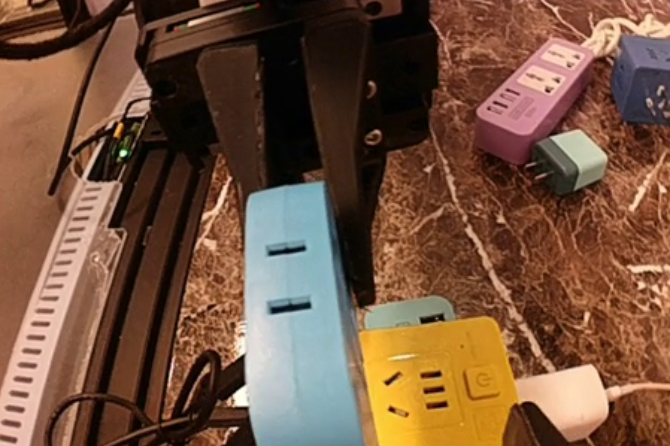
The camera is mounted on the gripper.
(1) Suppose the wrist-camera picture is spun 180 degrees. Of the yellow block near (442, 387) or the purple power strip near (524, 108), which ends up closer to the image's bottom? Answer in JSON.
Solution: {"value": "the purple power strip"}
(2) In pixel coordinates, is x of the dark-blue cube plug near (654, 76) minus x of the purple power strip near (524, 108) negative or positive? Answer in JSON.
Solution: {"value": "positive"}
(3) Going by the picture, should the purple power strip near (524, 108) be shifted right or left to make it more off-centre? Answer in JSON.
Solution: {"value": "right"}
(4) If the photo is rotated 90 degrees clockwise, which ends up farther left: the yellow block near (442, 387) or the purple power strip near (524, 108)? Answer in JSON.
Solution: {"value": "the yellow block"}
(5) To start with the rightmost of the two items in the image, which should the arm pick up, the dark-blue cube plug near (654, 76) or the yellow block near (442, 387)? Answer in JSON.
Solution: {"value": "the dark-blue cube plug"}
